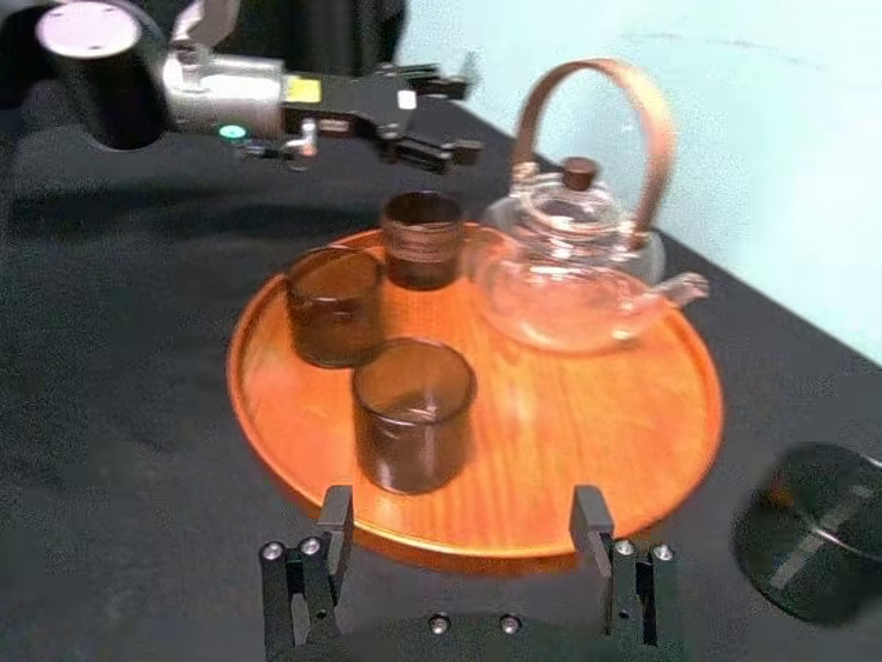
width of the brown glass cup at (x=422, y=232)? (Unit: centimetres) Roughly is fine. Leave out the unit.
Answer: 6
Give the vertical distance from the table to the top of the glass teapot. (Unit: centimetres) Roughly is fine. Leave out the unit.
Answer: 18
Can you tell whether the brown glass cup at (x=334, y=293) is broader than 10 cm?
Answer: no
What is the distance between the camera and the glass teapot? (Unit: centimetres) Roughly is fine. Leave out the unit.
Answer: 36
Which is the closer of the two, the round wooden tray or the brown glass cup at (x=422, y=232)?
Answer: round wooden tray
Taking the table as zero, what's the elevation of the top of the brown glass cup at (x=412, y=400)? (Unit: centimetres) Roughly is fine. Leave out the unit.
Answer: 6
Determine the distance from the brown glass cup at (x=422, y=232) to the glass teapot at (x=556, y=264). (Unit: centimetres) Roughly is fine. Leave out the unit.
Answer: 11
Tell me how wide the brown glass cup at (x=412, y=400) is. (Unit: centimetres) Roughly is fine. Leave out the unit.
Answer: 6
